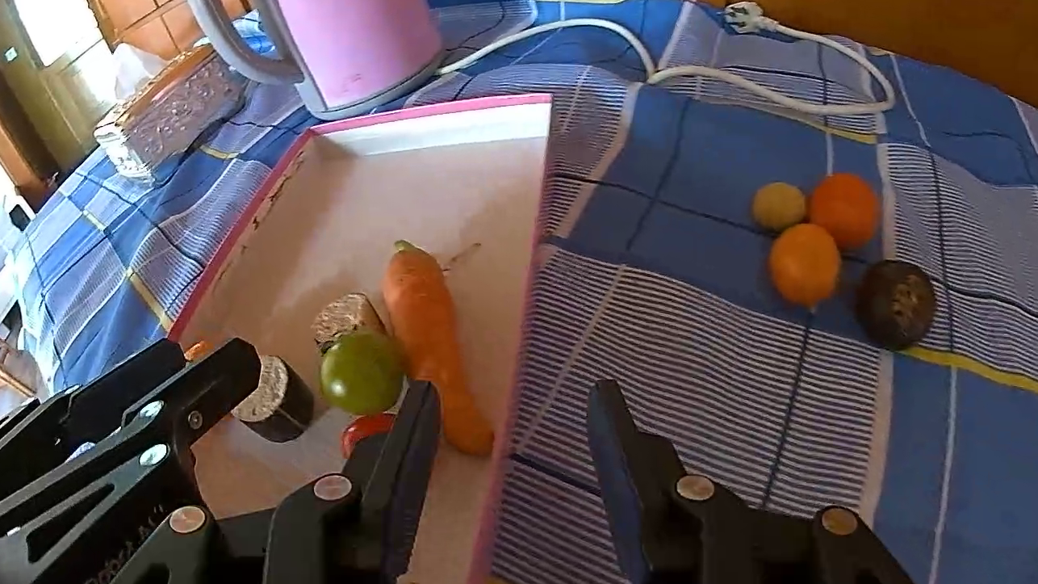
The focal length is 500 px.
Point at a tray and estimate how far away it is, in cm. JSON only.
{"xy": [435, 117], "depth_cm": 31.1}
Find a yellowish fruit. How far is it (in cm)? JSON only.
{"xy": [780, 206], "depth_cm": 21.6}
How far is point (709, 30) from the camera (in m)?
0.369
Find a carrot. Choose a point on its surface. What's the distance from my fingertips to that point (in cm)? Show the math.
Where the fingertips would meet: pixel (515, 396), depth ≈ 12.9 cm
Carrot: pixel (427, 327), depth ≈ 19.1 cm
Ahead = object depth − fingertip depth = 19.1 − 12.9 = 6.2 cm
Right of the fingertips ≈ -3.4 cm
Down from the fingertips ≈ -1.0 cm
Total distance = √(ahead² + right² + down²) = √(6.2² + (-3.4)² + (-1.0)²) = 7.1 cm
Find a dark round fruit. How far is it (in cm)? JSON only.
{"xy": [897, 304], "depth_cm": 16.1}
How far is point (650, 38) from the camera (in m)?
0.382
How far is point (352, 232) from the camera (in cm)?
28.2
